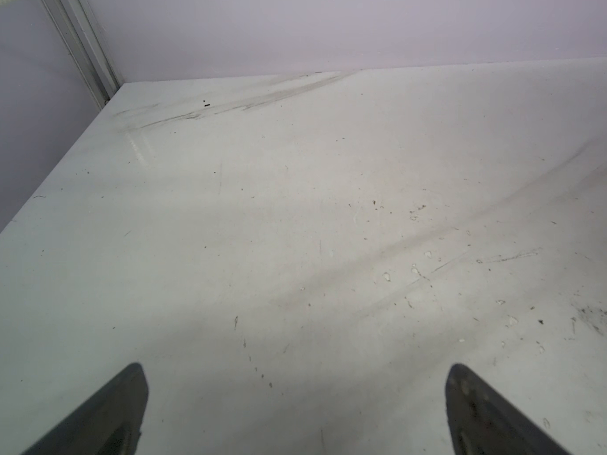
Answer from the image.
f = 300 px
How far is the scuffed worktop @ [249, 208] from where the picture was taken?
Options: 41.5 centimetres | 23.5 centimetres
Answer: 23.5 centimetres
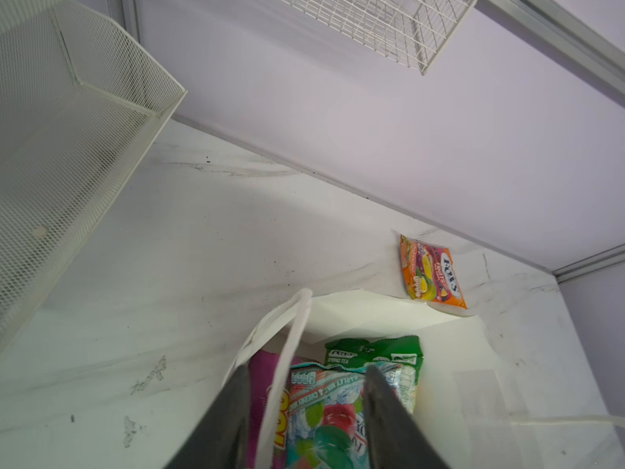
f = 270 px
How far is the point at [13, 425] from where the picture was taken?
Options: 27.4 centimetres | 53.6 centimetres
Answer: 27.4 centimetres
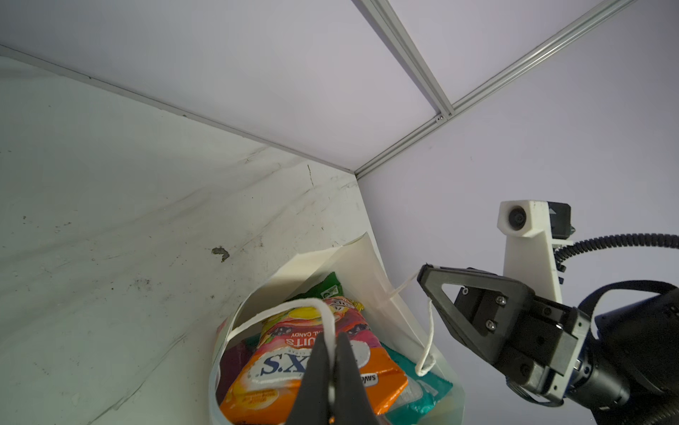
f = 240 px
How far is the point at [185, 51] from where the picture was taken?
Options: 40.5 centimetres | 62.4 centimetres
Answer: 40.5 centimetres
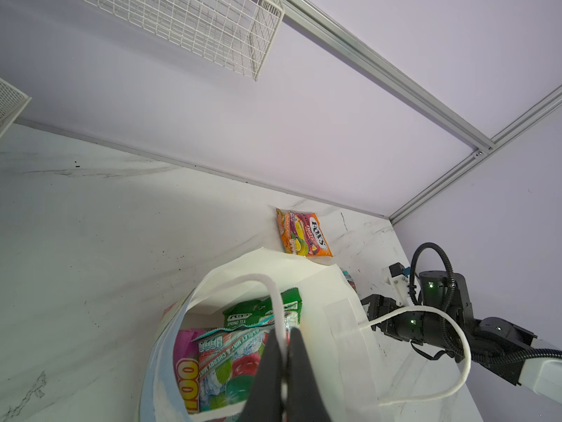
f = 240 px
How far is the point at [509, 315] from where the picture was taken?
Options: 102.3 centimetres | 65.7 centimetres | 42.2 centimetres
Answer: 65.7 centimetres
